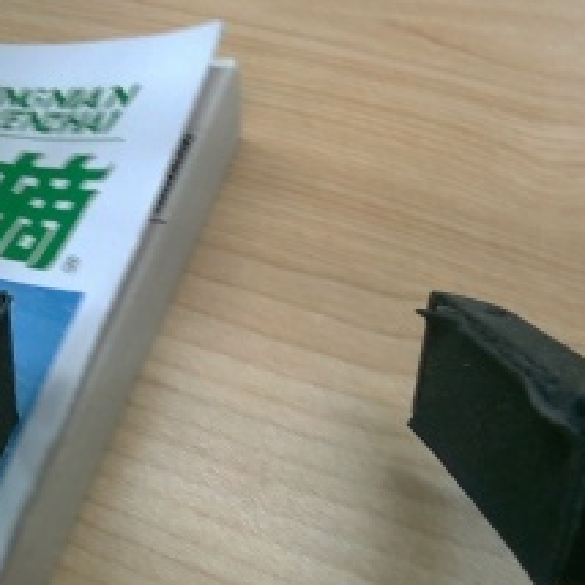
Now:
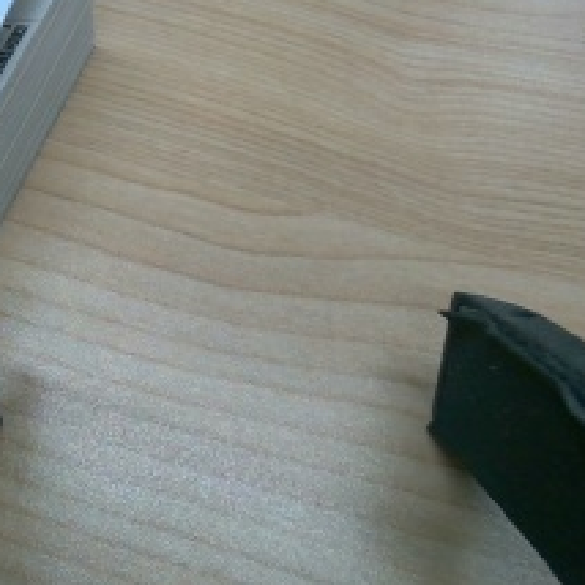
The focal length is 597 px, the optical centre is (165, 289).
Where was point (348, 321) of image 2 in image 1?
hidden
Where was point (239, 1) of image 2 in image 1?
[372, 90]
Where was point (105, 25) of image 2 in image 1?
[248, 118]
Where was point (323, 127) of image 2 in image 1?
[462, 212]
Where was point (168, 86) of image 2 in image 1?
[310, 175]
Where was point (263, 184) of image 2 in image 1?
[407, 270]
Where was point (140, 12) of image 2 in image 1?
[280, 104]
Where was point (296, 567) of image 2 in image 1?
out of view
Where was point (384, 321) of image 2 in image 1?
hidden
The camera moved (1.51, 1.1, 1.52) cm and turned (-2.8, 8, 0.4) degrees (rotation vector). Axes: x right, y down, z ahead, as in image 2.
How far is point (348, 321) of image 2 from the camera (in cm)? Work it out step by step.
Match in image 1: hidden, so can't triangulate
Depth by eye ≈ 11.2 cm
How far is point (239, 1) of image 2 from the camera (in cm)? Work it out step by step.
Match in image 1: (372, 90)
Lens distortion: small
Corrected for the turn = (372, 90) rotated by (2.8, -8, -0.4) degrees = (284, 64)
Parallax in y = 64 - 1 = 63 px
Pixels from centre = 64 - 289 = -225 px
Depth = (focal length · move down - pixels from centre · move ahead) / parallax = (597 · 1.1 - (-225) · 1.52) / 63 = (656.7 - (-342)) / 63 = 998.7 / 63 = 15.9 cm
